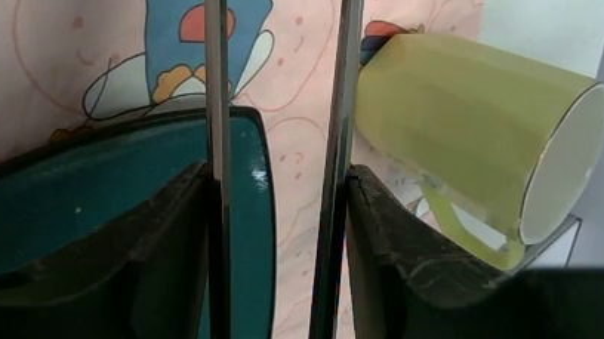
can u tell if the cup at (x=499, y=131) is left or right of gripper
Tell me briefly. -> Right.
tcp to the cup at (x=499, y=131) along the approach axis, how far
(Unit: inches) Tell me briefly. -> Approximately 2.8 inches.
